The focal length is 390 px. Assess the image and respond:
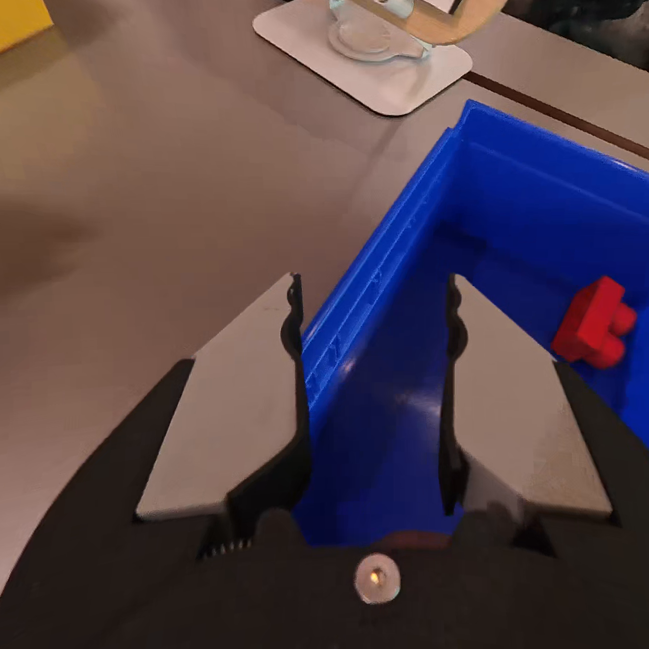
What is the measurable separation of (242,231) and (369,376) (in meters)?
0.158

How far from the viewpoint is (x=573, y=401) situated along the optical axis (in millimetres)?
75

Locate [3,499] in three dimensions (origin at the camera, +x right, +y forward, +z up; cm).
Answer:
(-17.2, 24.3, -9.5)

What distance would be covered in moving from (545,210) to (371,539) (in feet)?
0.838

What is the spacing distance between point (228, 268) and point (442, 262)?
170 millimetres

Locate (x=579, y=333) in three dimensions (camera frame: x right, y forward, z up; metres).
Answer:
(0.176, 0.243, -0.005)

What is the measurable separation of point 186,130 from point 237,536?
390 millimetres

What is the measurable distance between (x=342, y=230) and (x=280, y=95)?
0.182 m

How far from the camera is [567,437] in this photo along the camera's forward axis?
0.068 metres

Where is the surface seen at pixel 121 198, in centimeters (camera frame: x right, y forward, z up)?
(-16.0, 33.8, 10.5)

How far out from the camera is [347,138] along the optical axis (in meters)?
0.373

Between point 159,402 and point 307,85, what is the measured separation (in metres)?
0.422

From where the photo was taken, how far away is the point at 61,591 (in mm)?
58

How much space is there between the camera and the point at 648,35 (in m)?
1.852

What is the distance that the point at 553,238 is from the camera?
0.922 feet

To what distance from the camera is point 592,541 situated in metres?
0.054

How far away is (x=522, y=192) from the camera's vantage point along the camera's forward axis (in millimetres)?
268

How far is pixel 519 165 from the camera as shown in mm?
255
